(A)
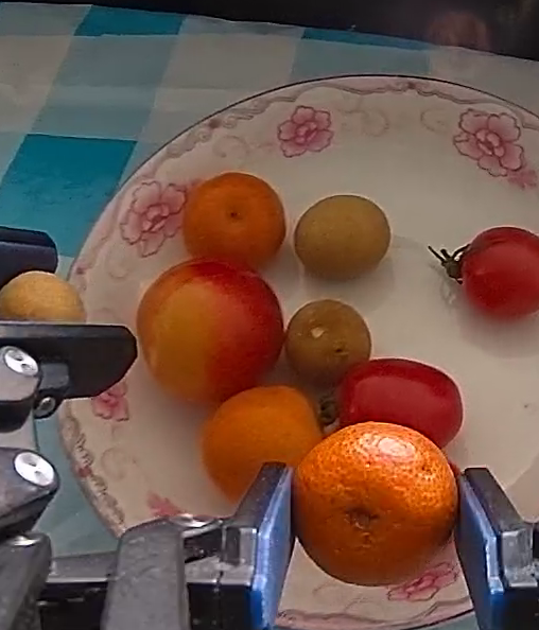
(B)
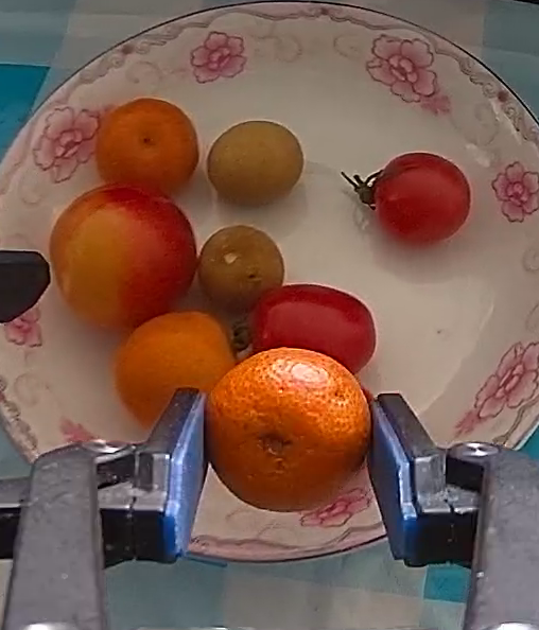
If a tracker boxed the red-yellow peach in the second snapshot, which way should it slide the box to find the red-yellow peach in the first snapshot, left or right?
Right.
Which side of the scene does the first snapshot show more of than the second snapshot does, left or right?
Left.
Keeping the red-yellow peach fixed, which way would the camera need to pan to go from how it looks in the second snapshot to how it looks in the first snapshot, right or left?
Left.
